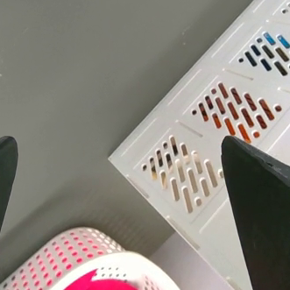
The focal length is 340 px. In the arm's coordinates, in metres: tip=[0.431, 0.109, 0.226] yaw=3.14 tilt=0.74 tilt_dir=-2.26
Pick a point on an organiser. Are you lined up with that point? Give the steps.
Organiser: at (267, 103)
Spot straight below the gripper: (9, 56)
Gap right in the picture ≈ 0.208 m
Gap up in the picture ≈ -0.042 m
Picture right, in the arm's axes = (cos(yaw), sin(yaw)) = (cos(3.14), sin(3.14)) = (-1.000, 0.002)
Picture up, in the arm's axes = (-sin(yaw), cos(yaw)) = (-0.002, -1.000)
Move = gap right × picture right + gap up × picture up = 0.208 × (-1.000, 0.002) + (-0.042) × (-0.002, -1.000) = (-0.208, 0.042) m
Target = tip + move = (0.431, 0.109) + (-0.208, 0.042) = (0.223, 0.151) m
Length of the move = √((-0.208)² + 0.042²) = 0.212 m
Lined up (within 0.02 m)? 0.212 ≥ 0.02, so no
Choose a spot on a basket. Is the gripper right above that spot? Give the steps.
Basket: at (57, 260)
Spot straight below the gripper: (9, 56)
Gap right in the picture ≈ 0.018 m
Gap up in the picture ≈ -0.212 m
Picture right, in the arm's axes = (cos(yaw), sin(yaw)) = (cos(3.14), sin(3.14)) = (-1.000, 0.002)
Picture up, in the arm's axes = (-sin(yaw), cos(yaw)) = (-0.002, -1.000)
Move = gap right × picture right + gap up × picture up = 0.018 × (-1.000, 0.002) + (-0.212) × (-0.002, -1.000) = (-0.018, 0.212) m
Target = tip + move = (0.431, 0.109) + (-0.018, 0.212) = (0.413, 0.321) m
Length of the move = √((-0.018)² + 0.212²) = 0.213 m
Lined up (within 0.02 m)? 0.213 ≥ 0.02, so no
